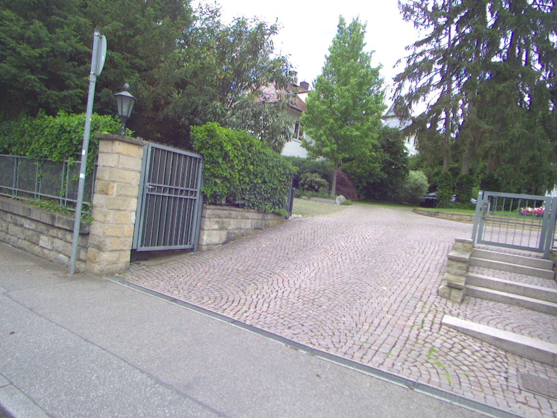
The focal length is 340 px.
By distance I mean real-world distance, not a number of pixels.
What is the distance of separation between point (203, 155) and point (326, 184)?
14.1 metres

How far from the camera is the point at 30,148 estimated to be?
21.4ft

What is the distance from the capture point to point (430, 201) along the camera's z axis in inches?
1134

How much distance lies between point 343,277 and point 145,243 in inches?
137

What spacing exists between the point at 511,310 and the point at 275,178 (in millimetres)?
5498

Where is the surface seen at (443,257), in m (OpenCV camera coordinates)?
(3.29, 0.94, 6.94)

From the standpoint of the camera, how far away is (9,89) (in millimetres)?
7067

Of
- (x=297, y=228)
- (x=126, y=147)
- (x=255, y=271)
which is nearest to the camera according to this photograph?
(x=126, y=147)

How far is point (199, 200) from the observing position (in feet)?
22.5

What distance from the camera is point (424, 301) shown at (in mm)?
4948

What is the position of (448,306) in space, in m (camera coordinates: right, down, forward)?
(2.38, 1.31, 4.84)

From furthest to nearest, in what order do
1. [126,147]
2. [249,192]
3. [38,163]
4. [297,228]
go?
[297,228] > [249,192] > [38,163] > [126,147]

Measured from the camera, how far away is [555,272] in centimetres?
634

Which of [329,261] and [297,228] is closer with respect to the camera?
[329,261]

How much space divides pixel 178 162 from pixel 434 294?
190 inches

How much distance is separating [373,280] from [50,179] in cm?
594

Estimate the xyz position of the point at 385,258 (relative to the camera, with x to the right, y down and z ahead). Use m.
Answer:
(2.11, 0.95, 6.81)

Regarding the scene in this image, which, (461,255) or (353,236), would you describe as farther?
(353,236)

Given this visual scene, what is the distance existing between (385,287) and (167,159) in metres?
4.27

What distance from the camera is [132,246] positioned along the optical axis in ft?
18.1

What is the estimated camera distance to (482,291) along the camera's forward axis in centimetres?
566

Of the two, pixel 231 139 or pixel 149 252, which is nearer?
pixel 149 252

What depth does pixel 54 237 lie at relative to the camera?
19.2ft
